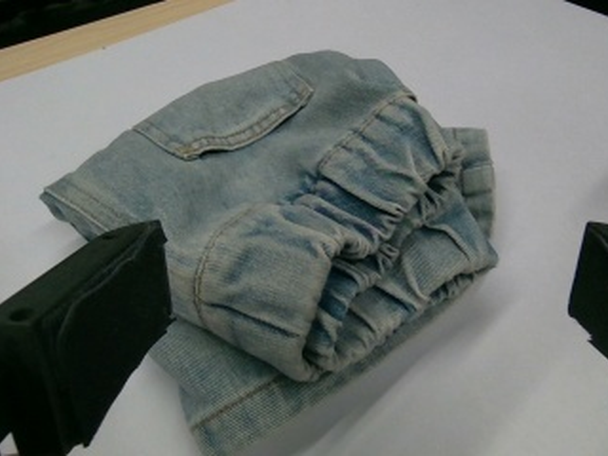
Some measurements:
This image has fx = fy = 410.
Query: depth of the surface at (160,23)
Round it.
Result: 42 cm
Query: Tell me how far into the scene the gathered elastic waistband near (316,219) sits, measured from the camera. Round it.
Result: 16 cm
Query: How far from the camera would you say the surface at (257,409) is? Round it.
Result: 15 cm
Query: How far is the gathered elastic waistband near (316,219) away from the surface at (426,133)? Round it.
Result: 6 cm
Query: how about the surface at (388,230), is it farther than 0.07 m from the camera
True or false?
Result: True
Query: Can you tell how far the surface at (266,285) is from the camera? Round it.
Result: 14 cm
